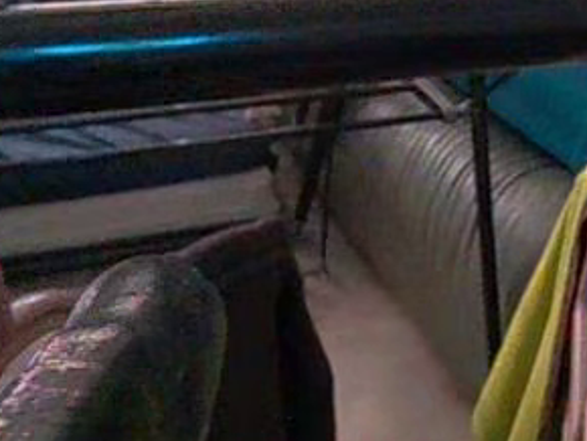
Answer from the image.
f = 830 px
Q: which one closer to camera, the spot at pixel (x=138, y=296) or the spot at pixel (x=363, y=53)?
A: the spot at pixel (x=138, y=296)
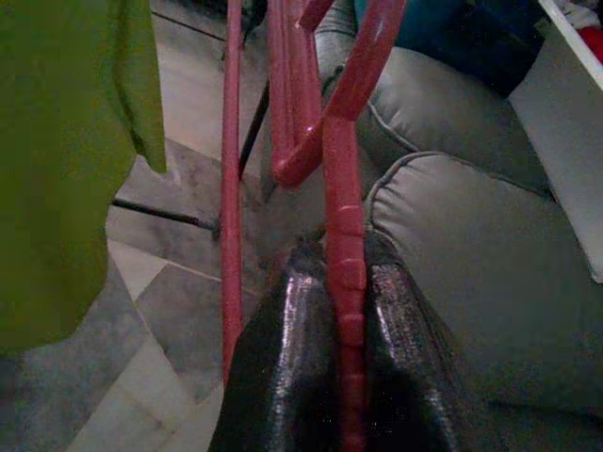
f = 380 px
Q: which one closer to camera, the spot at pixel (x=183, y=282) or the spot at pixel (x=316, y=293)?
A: the spot at pixel (x=316, y=293)
